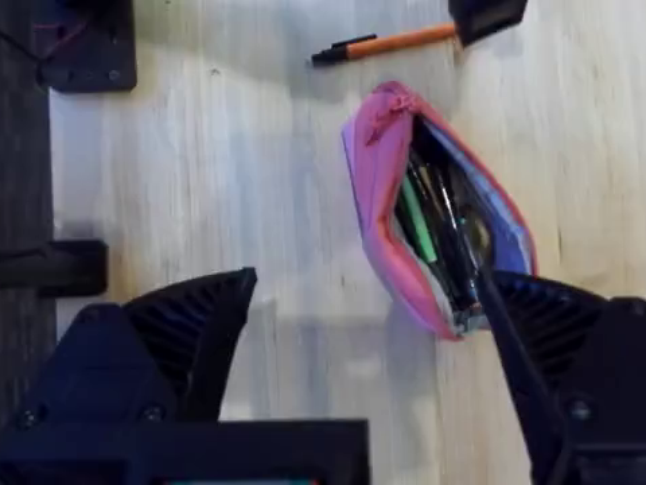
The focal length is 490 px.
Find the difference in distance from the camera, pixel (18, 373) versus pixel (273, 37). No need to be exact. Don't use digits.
eighty-two centimetres
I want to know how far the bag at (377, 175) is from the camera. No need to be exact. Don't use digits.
thirty-nine centimetres
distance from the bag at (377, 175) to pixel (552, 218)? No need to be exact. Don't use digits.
nineteen centimetres
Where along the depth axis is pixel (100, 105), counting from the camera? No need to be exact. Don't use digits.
forty-four centimetres
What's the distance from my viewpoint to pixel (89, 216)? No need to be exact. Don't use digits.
forty-three centimetres
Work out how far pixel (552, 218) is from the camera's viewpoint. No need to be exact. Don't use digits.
forty-six centimetres
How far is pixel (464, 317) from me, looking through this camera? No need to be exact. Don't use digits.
forty centimetres
